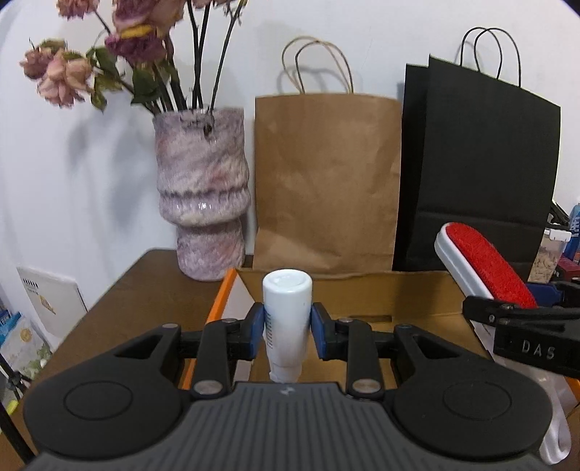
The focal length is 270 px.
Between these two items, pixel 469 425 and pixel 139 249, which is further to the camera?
pixel 139 249

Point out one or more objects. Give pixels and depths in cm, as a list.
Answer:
- brush (486, 261): 17.3 cm
- open cardboard box (363, 290): 29.5 cm
- black paper bag (475, 163): 27.2 cm
- white bottle (287, 290): 13.5 cm
- wooden table (138, 301): 33.0 cm
- brown paper bag (326, 174): 34.3 cm

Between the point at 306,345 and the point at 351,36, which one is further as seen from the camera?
the point at 351,36

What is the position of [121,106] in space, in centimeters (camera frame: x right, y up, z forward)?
(-30.8, 25.0, 38.5)

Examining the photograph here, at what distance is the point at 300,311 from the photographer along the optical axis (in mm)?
139

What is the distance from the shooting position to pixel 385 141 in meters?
0.319

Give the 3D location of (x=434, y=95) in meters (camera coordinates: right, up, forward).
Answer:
(0.171, 0.171, 0.250)

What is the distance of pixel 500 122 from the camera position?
0.799 feet

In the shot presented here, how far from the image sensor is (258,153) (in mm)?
371

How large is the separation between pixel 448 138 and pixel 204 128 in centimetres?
28.8

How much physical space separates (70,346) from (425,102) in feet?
1.711

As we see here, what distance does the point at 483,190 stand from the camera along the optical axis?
28.2 cm

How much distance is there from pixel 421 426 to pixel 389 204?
0.330 metres

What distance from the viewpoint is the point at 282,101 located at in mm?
333

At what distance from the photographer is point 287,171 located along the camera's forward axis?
0.359 m

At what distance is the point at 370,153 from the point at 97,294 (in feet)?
2.395

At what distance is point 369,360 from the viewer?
7.3 centimetres

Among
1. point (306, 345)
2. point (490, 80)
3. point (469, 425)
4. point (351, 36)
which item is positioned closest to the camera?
point (469, 425)
